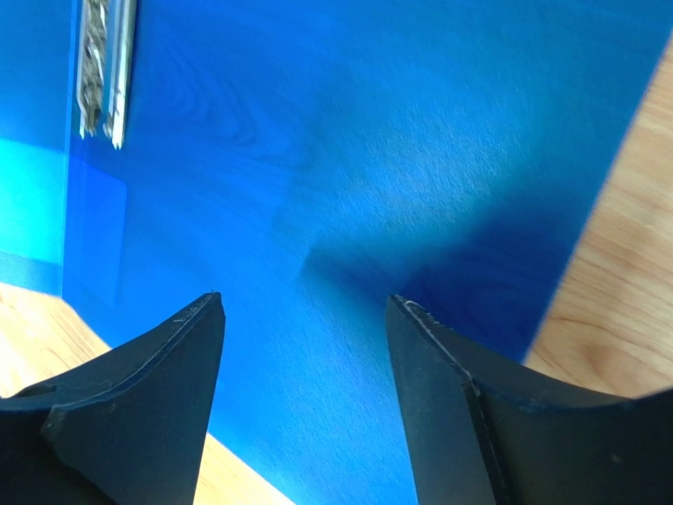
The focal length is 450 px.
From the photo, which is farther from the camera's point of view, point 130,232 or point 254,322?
point 130,232

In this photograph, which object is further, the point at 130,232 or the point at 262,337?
the point at 130,232

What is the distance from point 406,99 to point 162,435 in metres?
0.115

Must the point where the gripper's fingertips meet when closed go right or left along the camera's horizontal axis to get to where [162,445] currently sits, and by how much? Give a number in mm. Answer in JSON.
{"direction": "left", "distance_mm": 24}

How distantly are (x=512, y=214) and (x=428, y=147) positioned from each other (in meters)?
0.032

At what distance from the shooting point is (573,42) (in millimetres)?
117

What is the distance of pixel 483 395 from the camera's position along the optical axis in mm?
71

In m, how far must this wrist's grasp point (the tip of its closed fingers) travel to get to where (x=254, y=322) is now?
0.050

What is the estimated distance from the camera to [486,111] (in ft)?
0.428

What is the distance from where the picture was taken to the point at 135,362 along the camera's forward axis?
8.5 cm

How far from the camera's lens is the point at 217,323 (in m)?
0.136

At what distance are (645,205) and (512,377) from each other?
0.066m

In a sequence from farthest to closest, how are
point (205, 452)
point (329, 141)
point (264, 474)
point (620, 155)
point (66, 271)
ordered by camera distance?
point (66, 271) > point (205, 452) > point (264, 474) > point (329, 141) > point (620, 155)

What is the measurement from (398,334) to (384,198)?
0.045 metres

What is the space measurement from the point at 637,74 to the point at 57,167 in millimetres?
275

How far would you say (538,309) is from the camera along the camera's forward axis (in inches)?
5.17

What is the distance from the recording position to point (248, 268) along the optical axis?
0.617ft

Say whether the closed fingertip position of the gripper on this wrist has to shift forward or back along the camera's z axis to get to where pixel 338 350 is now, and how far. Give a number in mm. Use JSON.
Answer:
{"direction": "forward", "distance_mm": 21}

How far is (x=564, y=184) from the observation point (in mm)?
123

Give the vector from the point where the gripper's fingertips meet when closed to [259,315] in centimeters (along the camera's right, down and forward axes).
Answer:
(-2.2, 1.0, 4.0)

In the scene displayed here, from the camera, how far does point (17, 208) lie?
258mm

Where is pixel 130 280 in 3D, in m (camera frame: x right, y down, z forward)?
(-0.110, 0.015, 0.235)

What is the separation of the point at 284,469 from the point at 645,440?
17.8 centimetres

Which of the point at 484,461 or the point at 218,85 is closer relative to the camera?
the point at 484,461

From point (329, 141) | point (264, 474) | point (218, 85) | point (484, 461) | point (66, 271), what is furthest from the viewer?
point (66, 271)

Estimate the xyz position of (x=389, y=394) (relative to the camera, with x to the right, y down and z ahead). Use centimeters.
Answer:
(1.8, 5.0, 16.1)

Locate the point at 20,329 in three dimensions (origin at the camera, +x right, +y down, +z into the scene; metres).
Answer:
(-0.236, 0.057, 0.321)
